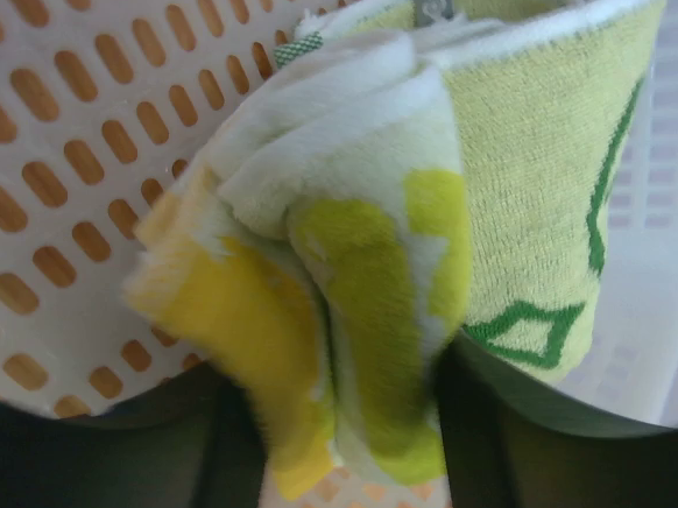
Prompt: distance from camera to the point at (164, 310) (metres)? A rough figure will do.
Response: Approximately 0.08 metres.

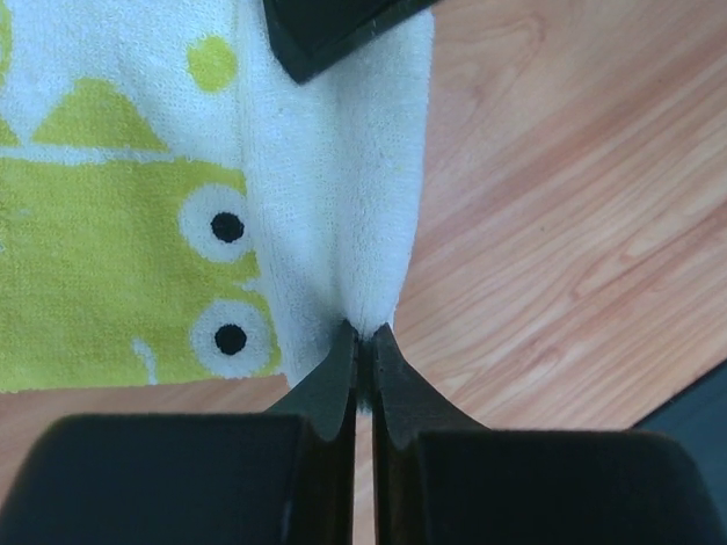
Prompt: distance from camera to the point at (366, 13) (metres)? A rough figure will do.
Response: Approximately 0.09 metres.

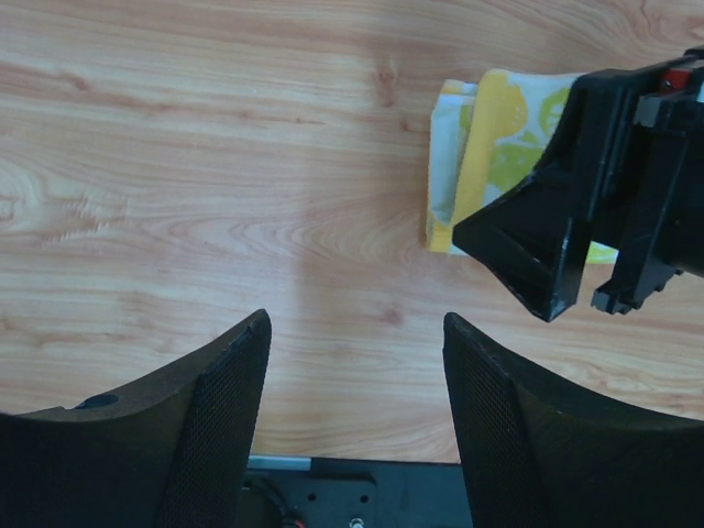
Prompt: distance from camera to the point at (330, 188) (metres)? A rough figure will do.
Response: Approximately 0.31 metres.

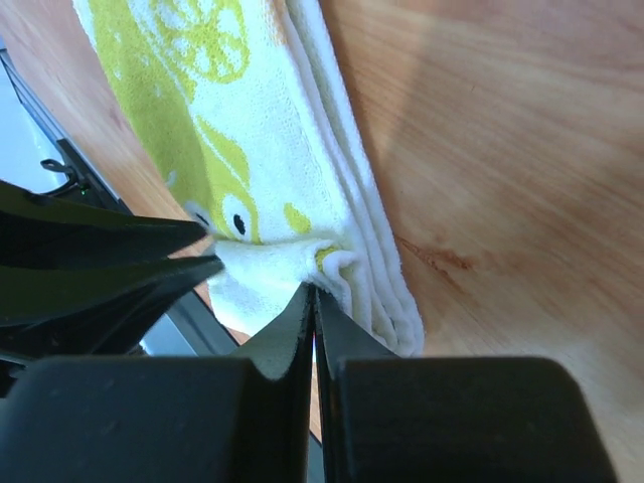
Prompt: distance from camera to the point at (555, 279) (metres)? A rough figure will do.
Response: Approximately 0.09 metres.

